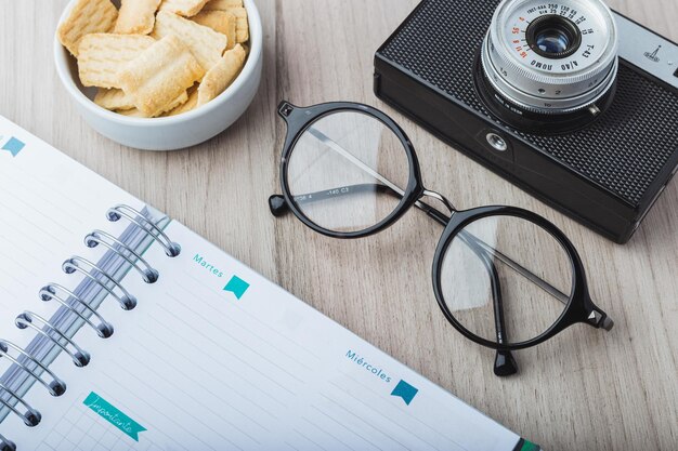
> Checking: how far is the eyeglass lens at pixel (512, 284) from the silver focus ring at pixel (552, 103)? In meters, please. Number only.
0.07
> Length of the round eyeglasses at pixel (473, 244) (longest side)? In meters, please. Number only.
0.15
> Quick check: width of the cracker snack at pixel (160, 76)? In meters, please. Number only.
0.02
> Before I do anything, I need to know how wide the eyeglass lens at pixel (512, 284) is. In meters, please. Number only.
0.05
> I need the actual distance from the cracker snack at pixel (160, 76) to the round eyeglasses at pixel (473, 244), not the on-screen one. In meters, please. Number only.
0.13
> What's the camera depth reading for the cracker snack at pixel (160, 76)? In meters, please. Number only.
0.47
